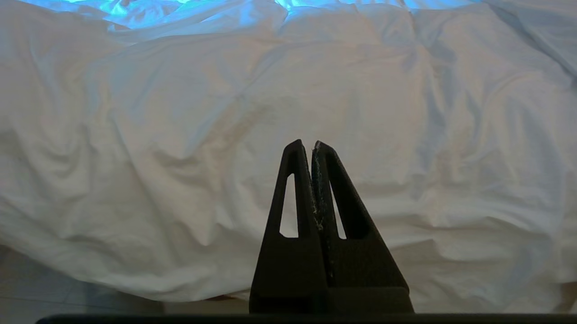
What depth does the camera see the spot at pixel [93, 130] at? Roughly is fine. 394 mm.
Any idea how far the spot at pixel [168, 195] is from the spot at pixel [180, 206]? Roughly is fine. 21 mm.
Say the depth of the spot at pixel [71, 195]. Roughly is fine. 375 mm.
